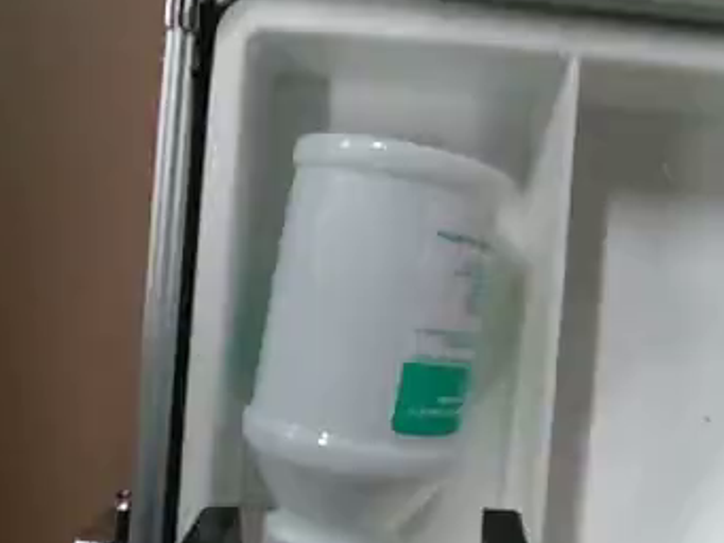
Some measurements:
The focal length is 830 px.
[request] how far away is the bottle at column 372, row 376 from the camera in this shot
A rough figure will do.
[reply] 6 inches
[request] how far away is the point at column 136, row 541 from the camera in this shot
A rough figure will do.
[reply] 6 inches
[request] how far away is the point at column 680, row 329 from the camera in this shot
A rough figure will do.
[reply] 8 inches
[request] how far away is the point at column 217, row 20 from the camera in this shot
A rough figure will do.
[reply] 6 inches
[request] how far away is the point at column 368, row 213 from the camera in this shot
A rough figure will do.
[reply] 6 inches
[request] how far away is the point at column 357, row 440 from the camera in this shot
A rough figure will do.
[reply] 6 inches
